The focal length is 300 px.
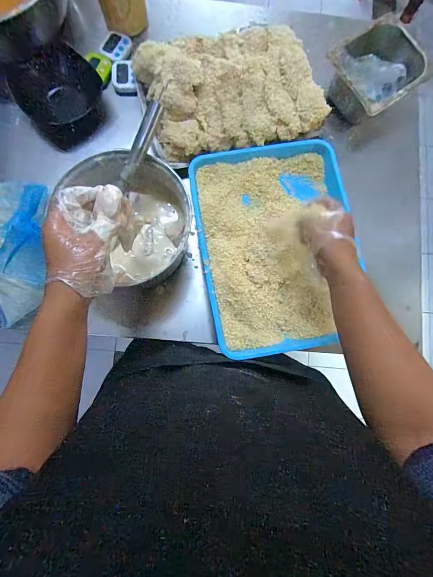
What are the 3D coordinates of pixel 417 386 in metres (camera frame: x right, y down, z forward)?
(0.236, 0.114, 0.354)

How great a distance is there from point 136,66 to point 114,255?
1.261 feet

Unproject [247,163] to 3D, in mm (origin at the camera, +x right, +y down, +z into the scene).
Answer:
(65, -259, 625)

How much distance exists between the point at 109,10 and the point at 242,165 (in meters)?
0.480

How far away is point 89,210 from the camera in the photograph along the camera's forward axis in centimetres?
37.7

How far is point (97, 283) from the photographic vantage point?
1.179 ft

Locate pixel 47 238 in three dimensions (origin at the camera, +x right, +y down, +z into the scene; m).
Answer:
(-0.192, -0.057, 0.343)

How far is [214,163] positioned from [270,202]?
0.142 meters

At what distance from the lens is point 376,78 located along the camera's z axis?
2.144 ft

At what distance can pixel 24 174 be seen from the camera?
0.708 meters

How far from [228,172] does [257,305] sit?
28.2cm

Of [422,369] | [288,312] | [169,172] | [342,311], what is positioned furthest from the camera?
[288,312]

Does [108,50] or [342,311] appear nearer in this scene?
[342,311]

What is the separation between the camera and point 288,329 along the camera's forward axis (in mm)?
594

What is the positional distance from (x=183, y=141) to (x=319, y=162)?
0.291m

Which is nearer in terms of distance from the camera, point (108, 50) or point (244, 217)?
point (244, 217)

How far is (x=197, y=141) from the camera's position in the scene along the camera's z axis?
588 millimetres

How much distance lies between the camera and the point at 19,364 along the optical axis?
34.1 cm

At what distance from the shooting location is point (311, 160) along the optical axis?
0.648 meters

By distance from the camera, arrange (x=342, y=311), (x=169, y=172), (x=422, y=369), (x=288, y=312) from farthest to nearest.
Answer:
(x=288, y=312) → (x=169, y=172) → (x=342, y=311) → (x=422, y=369)

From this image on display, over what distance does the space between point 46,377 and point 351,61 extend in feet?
2.550

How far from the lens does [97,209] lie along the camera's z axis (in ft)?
1.230

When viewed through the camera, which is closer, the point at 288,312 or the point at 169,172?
the point at 169,172
